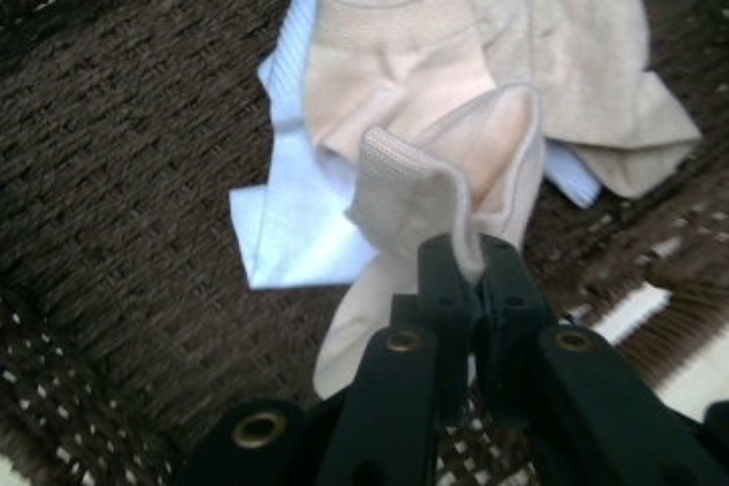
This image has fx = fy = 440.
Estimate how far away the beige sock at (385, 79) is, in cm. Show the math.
Real span ≈ 8.5 cm
Endpoints: (304, 79), (491, 79)
Apparent span = 491 − 304 = 187 px
Depth = focal length × real span ÷ apparent span = 440 × 8.5 ÷ 187 = 20.0 cm
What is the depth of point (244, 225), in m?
0.206
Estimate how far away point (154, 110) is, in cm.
20.7
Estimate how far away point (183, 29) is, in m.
0.207
